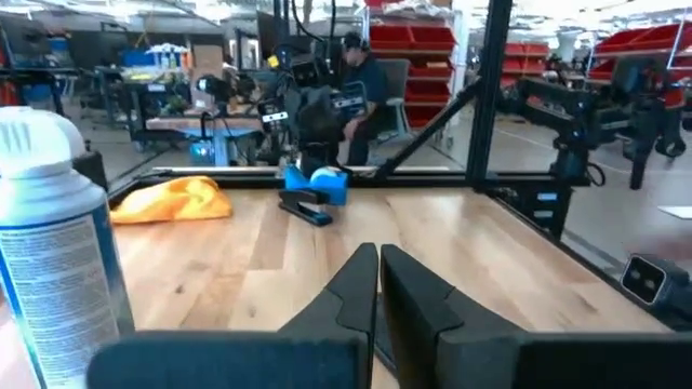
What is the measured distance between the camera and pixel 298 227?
0.579 m

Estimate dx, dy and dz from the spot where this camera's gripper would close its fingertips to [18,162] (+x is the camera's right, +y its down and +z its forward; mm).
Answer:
(-209, -40, 100)

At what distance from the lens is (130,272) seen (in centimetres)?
44.0

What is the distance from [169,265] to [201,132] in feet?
6.476

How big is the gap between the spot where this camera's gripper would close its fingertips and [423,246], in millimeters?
429

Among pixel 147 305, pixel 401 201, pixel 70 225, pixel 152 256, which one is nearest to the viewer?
pixel 70 225

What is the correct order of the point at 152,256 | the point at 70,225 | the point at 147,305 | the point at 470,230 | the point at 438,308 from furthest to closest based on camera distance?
the point at 470,230, the point at 152,256, the point at 147,305, the point at 70,225, the point at 438,308

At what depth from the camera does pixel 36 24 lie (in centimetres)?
382.4

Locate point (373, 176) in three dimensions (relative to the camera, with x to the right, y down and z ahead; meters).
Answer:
(0.055, -0.047, 0.773)

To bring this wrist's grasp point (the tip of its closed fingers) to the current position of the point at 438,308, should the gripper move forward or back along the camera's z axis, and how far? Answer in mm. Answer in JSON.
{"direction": "back", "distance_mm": 45}

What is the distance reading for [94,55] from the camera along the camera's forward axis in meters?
4.111

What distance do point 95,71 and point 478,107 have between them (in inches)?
194.07

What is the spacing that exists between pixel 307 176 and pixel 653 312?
0.545 m

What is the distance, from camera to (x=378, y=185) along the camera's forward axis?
30.77 inches

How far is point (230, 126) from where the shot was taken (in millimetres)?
2275

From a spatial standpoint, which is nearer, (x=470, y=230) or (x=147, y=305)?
(x=147, y=305)

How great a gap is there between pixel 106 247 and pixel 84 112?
5.084 meters

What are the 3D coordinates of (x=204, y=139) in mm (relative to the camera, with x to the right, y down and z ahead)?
(-946, -382, 2299)

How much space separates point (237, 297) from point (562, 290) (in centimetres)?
38.4

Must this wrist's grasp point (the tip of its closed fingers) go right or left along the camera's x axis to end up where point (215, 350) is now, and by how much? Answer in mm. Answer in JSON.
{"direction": "left", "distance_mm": 24}

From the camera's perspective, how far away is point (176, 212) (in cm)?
59.9

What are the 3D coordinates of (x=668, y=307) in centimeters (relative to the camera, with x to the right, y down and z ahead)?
(34.8, 11.9, 37.7)

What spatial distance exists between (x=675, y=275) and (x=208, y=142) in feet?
7.961

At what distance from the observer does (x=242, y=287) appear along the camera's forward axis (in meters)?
0.415

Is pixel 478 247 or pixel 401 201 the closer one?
pixel 478 247

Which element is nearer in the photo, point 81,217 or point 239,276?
point 81,217

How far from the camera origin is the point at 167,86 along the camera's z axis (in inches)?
161.79
